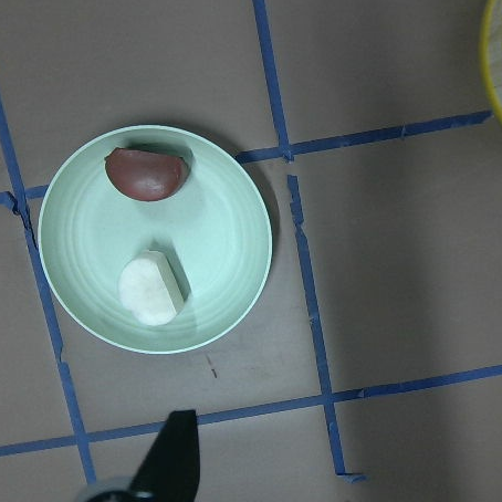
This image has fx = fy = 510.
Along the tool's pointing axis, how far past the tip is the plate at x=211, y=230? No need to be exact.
About 31 cm along the axis.
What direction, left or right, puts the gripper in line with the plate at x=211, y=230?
Confirmed: left.
